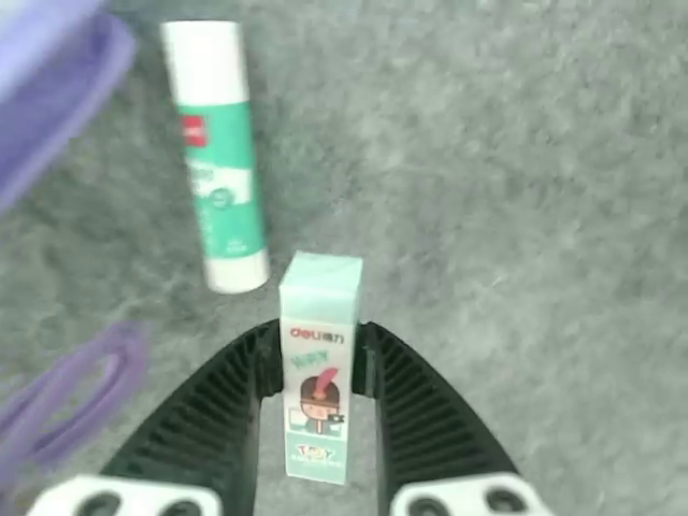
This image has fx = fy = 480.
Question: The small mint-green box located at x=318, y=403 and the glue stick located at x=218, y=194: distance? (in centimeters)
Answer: 6.9 cm

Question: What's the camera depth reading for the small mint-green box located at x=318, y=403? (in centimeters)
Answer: 13.1 cm

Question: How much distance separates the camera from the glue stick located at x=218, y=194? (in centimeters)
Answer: 14.8 cm

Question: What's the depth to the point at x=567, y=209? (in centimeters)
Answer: 16.6 cm

